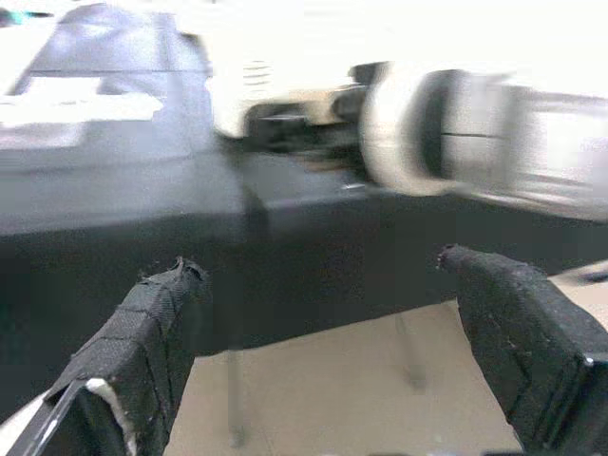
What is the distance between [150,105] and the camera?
37.4 cm

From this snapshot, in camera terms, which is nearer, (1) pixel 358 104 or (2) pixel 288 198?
(1) pixel 358 104

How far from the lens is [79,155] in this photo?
11.68 inches

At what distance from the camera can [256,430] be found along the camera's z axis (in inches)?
29.18

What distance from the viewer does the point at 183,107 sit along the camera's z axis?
1.231 feet

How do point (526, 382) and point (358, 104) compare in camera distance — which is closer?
point (526, 382)

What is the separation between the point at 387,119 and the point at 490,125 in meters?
0.041

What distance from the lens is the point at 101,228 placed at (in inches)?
9.42

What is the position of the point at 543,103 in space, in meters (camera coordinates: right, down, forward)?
(0.073, -0.039, 0.118)

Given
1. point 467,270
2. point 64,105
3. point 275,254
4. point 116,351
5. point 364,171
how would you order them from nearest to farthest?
point 116,351 < point 467,270 < point 364,171 < point 275,254 < point 64,105

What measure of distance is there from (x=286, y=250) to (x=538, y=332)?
0.691ft

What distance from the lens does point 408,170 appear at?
0.542ft

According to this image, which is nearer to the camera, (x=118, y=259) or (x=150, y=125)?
(x=118, y=259)

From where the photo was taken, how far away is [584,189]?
11.7cm

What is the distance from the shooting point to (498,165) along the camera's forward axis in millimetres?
135

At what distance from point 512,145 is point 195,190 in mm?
209

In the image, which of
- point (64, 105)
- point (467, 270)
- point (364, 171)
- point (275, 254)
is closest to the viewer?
point (467, 270)

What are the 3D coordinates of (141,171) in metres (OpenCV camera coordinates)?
(-0.124, -0.043, 0.288)

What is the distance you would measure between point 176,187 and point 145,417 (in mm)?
226

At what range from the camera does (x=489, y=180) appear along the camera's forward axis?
0.459 ft

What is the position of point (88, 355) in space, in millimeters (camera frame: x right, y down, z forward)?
(-37, 21, 65)

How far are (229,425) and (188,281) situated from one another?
0.760 metres

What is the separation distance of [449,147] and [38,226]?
0.234m
